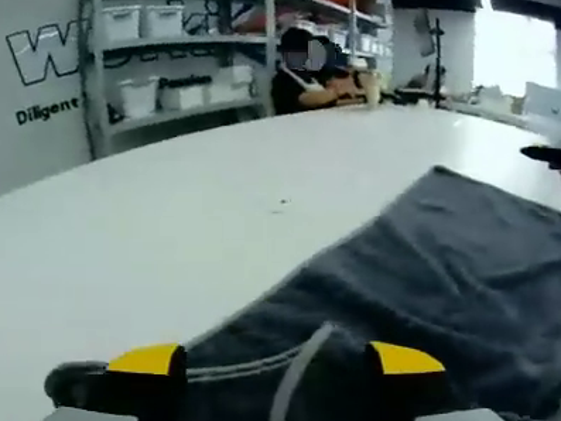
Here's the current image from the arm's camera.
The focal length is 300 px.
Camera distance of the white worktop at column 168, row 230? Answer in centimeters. Close to 36.8 cm.
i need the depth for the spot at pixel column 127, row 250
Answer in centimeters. Approximately 32.4 cm.
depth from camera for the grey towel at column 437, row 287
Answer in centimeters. About 24.7 cm.
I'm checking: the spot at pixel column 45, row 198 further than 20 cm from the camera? Yep
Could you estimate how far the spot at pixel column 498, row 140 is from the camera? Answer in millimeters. Approximately 935 mm.
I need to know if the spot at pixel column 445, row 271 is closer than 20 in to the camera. Yep
